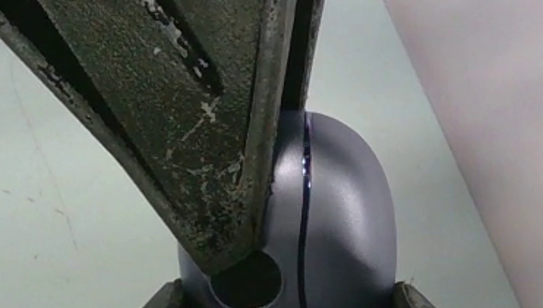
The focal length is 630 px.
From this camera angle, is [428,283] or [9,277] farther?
[428,283]

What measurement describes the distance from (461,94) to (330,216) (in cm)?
53.0

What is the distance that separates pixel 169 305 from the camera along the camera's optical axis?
0.12 metres

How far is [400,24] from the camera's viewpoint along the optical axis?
0.68m

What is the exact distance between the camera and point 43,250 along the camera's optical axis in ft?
1.33

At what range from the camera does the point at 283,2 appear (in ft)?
0.35

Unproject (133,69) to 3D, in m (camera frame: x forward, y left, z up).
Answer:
(0.114, 0.024, 0.014)

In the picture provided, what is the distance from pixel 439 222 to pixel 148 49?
516 mm

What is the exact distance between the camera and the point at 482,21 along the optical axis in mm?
595

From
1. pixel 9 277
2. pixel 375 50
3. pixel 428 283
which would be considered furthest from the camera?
pixel 375 50

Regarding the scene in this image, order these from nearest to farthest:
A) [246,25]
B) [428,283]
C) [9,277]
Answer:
1. [246,25]
2. [9,277]
3. [428,283]

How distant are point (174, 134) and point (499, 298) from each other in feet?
1.77

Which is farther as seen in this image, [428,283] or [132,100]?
[428,283]

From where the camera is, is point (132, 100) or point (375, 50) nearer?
point (132, 100)

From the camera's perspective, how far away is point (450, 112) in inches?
25.04

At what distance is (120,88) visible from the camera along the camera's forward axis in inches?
4.54

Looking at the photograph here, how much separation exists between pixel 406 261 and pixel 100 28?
1.556 ft

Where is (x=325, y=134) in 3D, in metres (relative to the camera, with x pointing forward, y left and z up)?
(0.131, -0.011, 0.004)

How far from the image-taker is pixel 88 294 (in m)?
0.40

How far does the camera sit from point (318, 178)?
126mm

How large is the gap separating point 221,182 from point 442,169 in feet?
1.76

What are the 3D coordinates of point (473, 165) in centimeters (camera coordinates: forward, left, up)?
(61.8, -20.0, -1.1)

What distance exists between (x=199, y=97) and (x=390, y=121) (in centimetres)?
52.0
